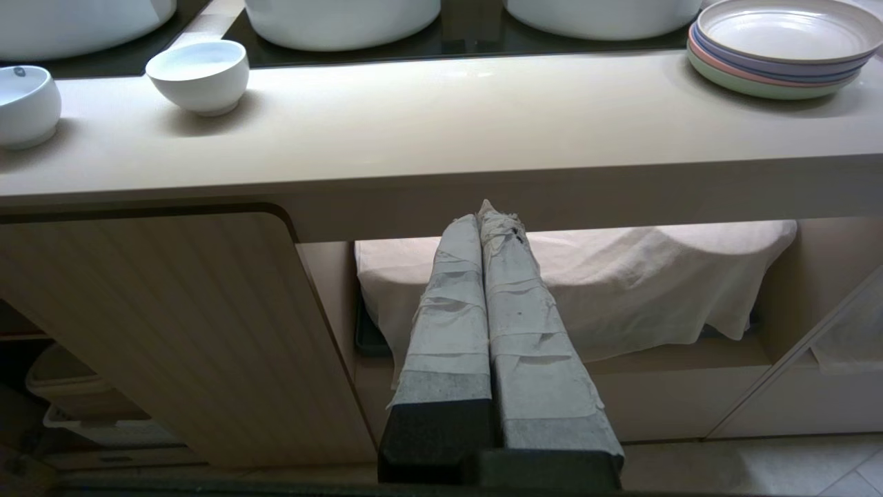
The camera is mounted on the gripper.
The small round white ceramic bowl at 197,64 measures 10 cm across.
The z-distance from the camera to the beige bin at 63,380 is 87 cm.
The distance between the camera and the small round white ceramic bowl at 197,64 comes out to 55 cm.
